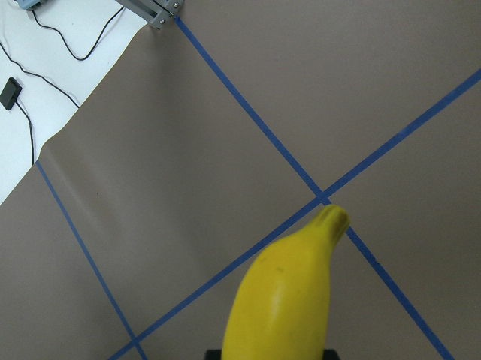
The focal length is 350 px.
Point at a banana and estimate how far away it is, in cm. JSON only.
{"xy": [278, 319], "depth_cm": 12.8}
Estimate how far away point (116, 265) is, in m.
0.60
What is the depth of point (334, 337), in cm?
44.9
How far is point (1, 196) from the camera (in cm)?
90.7
